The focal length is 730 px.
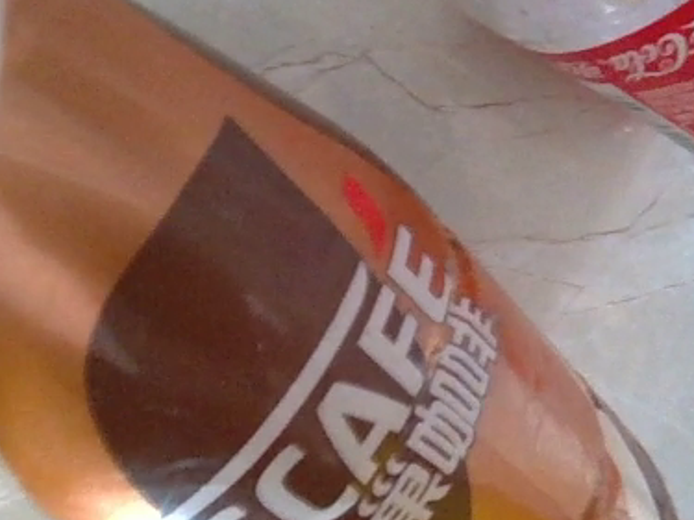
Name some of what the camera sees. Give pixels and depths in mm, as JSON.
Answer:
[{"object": "brown-and-orange coffee bottle", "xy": [291, 398], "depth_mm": 64}]

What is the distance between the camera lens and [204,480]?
2.48 inches

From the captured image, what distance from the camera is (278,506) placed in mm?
66

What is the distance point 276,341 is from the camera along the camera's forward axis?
63 mm

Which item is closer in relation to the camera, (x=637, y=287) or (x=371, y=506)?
(x=371, y=506)

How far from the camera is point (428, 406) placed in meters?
0.072

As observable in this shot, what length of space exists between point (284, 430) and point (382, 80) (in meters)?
0.070

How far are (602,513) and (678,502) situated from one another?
0.306 feet

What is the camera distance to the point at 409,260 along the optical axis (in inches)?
2.97

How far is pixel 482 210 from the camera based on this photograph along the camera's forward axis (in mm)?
129

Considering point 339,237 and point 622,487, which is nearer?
point 339,237

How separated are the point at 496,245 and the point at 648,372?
48mm

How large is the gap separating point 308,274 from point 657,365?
111 millimetres

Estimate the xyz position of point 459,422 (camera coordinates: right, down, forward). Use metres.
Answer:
(0.012, 0.017, 0.074)

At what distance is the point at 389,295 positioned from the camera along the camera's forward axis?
7.2 centimetres

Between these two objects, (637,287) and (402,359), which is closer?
(402,359)

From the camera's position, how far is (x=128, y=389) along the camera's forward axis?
0.060m

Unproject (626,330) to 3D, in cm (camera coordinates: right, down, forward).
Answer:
(5.6, 1.4, 14.6)
